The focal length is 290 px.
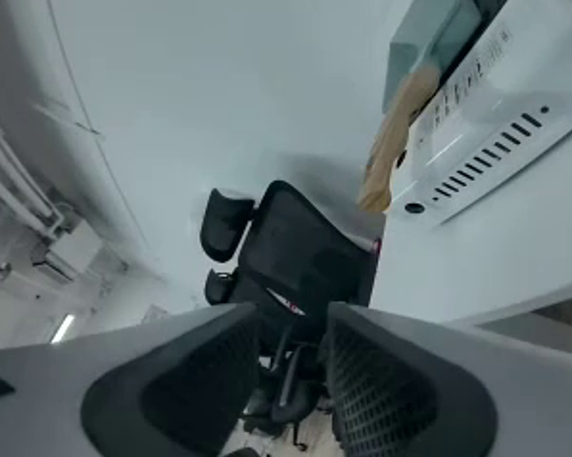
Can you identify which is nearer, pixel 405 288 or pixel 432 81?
pixel 432 81

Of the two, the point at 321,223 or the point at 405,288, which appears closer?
the point at 405,288

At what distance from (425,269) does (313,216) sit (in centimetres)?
74.7

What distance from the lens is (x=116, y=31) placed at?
83.9 cm

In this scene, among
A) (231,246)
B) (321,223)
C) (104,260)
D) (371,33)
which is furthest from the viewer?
(104,260)

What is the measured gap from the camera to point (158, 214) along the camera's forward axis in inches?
89.63

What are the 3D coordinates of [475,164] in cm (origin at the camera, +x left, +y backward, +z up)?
(-16.6, -22.2, 5.0)

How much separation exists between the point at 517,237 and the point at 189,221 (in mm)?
2126

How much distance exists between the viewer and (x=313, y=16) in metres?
0.598

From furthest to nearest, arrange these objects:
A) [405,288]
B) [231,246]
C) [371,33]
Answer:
[231,246], [371,33], [405,288]

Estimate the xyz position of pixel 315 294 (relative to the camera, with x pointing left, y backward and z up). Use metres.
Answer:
(-0.126, -1.262, -0.287)

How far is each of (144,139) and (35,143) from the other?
1820 mm

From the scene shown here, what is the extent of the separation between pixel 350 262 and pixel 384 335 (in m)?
1.031

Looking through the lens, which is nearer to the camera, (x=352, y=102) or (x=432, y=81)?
(x=432, y=81)

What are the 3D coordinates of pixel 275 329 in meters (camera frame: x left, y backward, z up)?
(0.065, -1.796, -0.621)

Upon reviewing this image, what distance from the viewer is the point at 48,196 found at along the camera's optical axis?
295.6 cm

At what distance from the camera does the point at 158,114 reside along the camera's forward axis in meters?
1.178

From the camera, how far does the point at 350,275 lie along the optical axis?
1118mm

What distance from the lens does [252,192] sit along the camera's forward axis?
1.447 meters

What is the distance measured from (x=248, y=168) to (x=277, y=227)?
311 mm

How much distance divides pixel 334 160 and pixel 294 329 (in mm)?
1043

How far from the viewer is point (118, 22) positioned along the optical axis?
31.46 inches

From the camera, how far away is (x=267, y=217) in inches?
46.44
